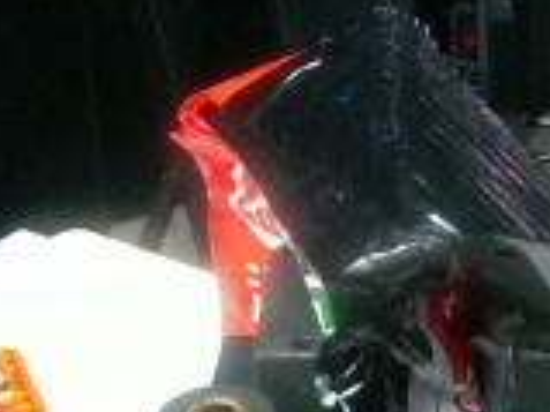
Give me the range from the camera to the surface at (x=143, y=347). Use metres. Roughly is fine. Answer in a sentence. From the viewpoint of this photo, the surface at (x=143, y=347) is 0.6 metres away.
Please compare the surface at (x=302, y=386) and the surface at (x=129, y=15) and say which is nearer to the camera. Answer in a sentence. Checking the surface at (x=302, y=386) against the surface at (x=129, y=15), the one with less depth is the surface at (x=302, y=386).
In terms of distance from the camera, does the surface at (x=496, y=39) exceed the surface at (x=340, y=140)? yes
Give me the depth of the surface at (x=499, y=19). Use metres. Roughly is fine. Answer in a sentence. The distance from the camera to the surface at (x=499, y=19) is 1.6 metres.
Range to the surface at (x=492, y=70), in metres? Roughly is fine. Answer in a sentence. From the look of it, the surface at (x=492, y=70) is 1.7 metres from the camera.
